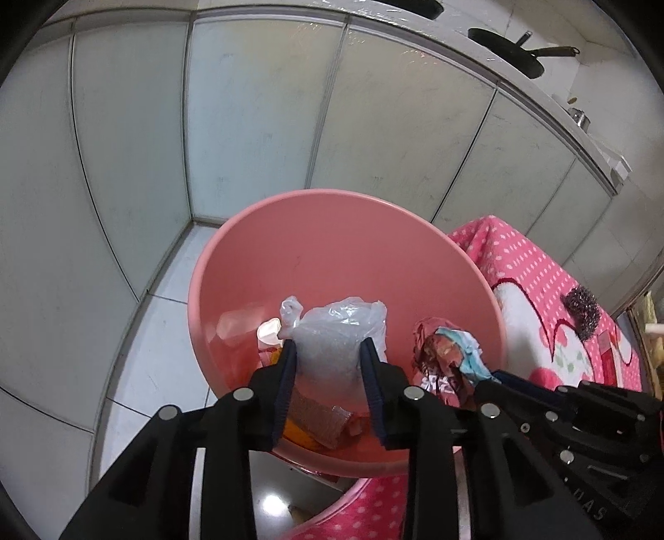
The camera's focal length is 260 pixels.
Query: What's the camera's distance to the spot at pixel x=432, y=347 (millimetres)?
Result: About 130 mm from the camera.
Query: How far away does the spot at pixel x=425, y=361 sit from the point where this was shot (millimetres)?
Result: The depth is 131 mm.
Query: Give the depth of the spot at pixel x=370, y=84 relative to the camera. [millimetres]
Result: The camera is 456 mm from the spot at pixel x=370, y=84.
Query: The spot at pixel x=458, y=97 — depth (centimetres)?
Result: Approximately 44.5 cm.
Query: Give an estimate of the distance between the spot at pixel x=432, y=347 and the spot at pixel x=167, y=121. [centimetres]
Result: ~70.0 cm
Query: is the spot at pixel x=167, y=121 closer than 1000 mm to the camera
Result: Yes
